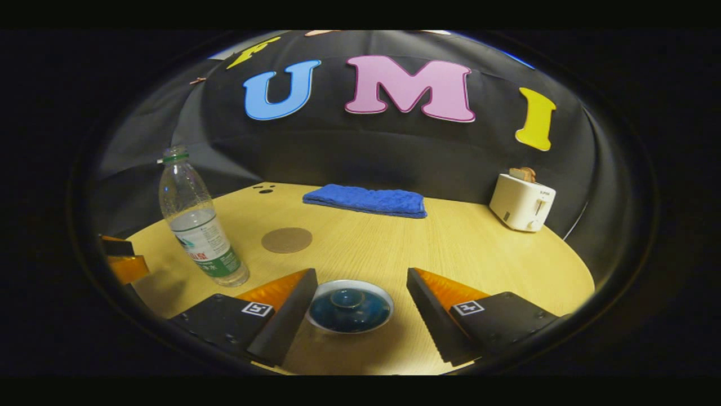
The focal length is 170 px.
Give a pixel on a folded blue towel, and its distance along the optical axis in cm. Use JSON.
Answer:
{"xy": [365, 200], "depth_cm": 48.2}

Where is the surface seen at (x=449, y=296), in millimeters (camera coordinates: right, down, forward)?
(57, 59, 86)

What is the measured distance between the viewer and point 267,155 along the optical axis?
579mm

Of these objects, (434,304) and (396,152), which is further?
(396,152)

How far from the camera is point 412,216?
0.416 meters

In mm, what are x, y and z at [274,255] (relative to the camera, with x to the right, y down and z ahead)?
(-146, 75, 254)

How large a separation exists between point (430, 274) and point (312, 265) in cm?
17.8

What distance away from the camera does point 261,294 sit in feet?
0.286

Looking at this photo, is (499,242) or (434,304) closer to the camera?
(434,304)

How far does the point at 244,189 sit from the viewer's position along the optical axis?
0.593 m

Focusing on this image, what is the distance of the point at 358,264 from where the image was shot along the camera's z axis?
0.253 meters

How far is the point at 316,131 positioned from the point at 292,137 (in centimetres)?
10.5

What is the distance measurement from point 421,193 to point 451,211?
0.477 feet

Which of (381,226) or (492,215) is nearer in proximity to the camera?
(381,226)

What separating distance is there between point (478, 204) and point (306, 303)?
64.8 centimetres

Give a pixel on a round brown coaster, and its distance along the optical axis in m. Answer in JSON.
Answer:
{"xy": [286, 239], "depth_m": 0.302}

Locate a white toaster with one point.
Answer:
[521,201]

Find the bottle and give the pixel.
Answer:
[200, 223]

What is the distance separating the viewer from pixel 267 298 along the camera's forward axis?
8.4 cm

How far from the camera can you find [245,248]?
0.258 metres

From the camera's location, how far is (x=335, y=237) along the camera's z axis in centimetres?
32.3
